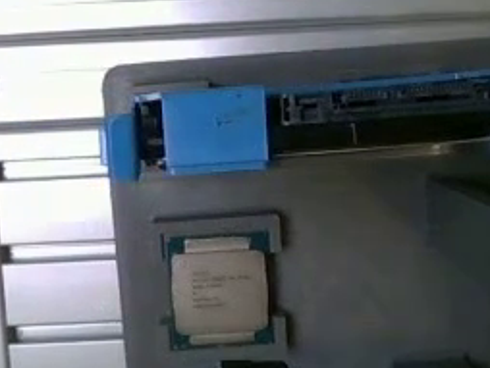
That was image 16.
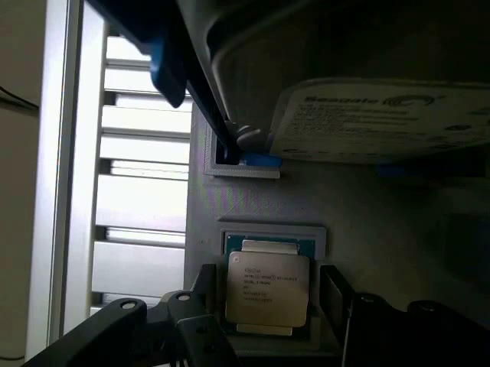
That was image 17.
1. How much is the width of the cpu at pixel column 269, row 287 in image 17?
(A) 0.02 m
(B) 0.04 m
(B)
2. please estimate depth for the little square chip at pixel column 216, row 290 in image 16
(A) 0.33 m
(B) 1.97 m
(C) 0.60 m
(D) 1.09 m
(A)
